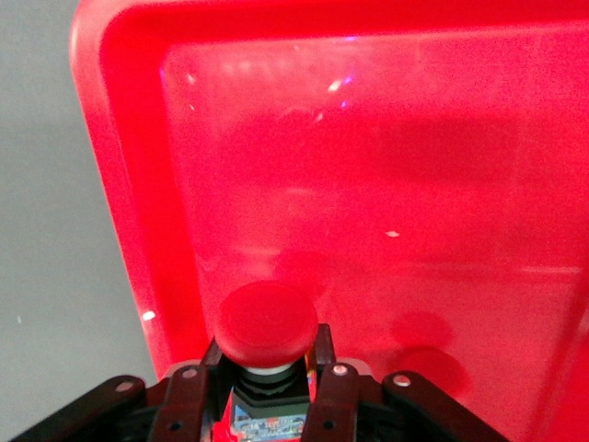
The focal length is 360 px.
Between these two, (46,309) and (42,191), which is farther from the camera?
(46,309)

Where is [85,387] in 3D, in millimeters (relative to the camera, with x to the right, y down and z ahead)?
(-167, 128, 278)

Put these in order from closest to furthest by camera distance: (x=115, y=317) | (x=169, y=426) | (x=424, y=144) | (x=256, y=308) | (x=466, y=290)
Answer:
(x=169, y=426)
(x=256, y=308)
(x=424, y=144)
(x=466, y=290)
(x=115, y=317)

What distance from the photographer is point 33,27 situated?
0.169 metres

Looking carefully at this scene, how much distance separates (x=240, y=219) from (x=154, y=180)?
4.8cm

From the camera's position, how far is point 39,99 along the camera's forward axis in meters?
0.184

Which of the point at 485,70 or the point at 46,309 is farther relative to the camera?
the point at 46,309

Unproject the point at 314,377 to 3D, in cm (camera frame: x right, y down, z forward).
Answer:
(0.6, 5.8, 13.6)

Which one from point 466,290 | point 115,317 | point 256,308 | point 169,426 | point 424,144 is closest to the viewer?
point 169,426

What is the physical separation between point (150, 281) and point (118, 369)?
0.394 ft

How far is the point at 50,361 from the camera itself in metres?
0.271

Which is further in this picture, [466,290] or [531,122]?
[466,290]

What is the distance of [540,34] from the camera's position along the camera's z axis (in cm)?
13.8

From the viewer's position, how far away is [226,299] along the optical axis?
139 millimetres

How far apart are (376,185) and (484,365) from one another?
13.0 cm

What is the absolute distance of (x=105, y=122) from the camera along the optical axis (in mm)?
157

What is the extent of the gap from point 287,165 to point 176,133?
0.192ft

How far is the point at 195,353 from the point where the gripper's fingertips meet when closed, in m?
0.091

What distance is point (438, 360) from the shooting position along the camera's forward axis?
0.208m

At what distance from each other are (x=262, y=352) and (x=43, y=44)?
0.585 ft

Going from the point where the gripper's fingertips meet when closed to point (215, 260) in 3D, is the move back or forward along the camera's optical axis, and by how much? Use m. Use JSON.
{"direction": "forward", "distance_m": 0.043}

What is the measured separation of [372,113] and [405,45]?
0.030 meters

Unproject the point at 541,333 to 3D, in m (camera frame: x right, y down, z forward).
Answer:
(0.134, 0.060, 0.194)

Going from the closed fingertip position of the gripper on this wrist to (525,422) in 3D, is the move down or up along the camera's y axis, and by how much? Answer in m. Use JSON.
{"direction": "down", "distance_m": 0.061}

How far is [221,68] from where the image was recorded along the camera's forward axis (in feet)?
0.534

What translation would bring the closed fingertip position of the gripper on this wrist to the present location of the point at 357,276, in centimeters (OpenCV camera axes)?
(4.4, -3.4, 3.3)

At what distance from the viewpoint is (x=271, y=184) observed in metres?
0.182
